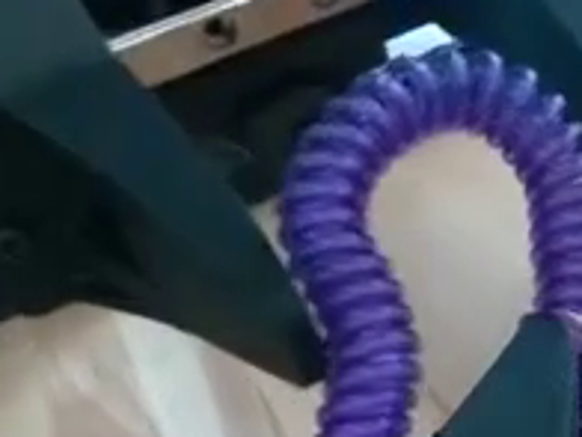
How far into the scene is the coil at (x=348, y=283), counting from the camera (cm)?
10.9 centimeters
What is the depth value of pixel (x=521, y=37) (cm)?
14.3 centimeters
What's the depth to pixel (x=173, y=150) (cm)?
12.7 centimeters
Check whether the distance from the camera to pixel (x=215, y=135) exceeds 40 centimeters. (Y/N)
N
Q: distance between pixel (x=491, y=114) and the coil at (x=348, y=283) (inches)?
1.1 inches
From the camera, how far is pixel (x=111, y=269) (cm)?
15.7 centimeters
